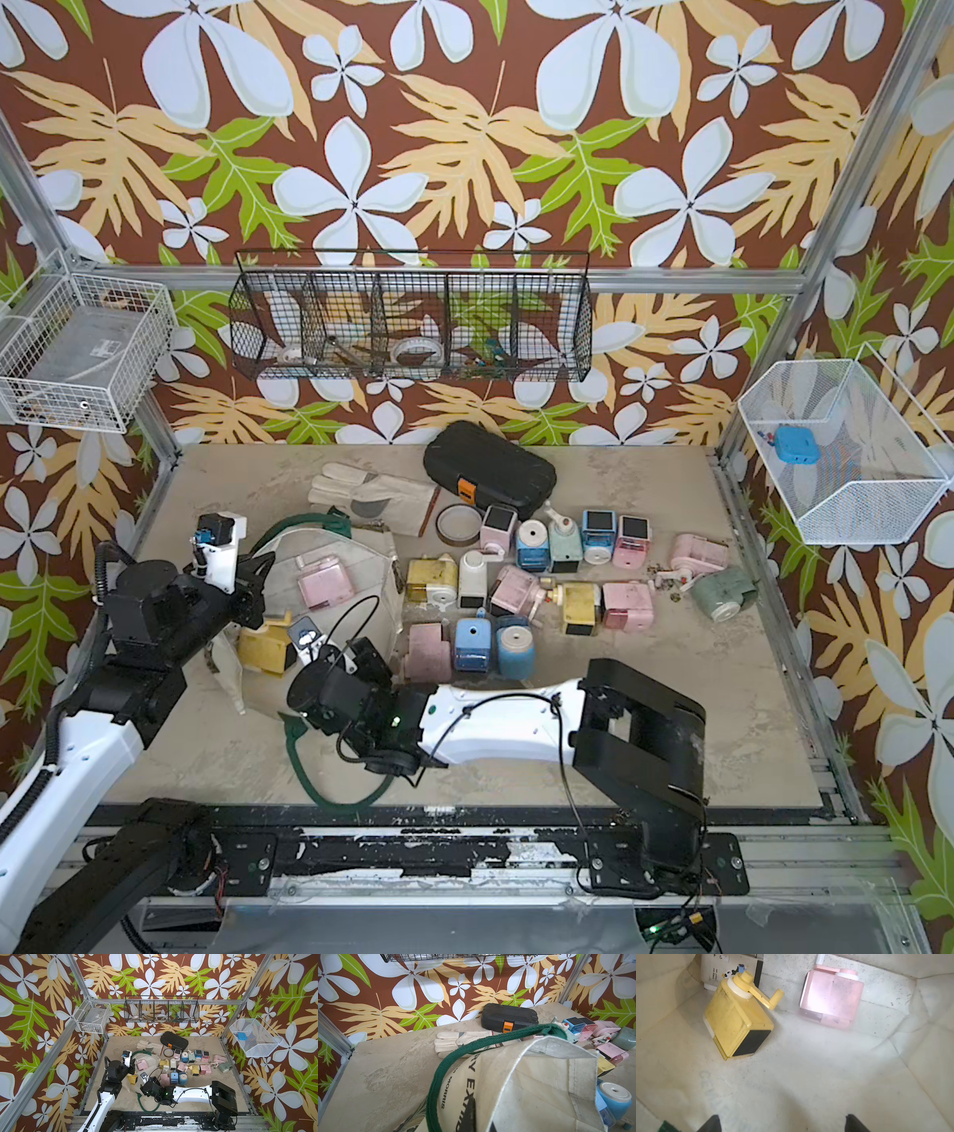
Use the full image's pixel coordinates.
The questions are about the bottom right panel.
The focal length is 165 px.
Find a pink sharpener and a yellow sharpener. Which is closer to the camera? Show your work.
Pink sharpener: at (830, 999), depth ≈ 22.4 cm
Yellow sharpener: at (737, 1022), depth ≈ 18.3 cm
Comparison: 18.3 < 22.4
Closer to the camera: yellow sharpener
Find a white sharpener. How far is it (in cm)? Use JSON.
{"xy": [726, 963], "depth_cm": 22.8}
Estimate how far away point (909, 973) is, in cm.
23.6
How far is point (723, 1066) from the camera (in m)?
0.21
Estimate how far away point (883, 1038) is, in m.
0.27
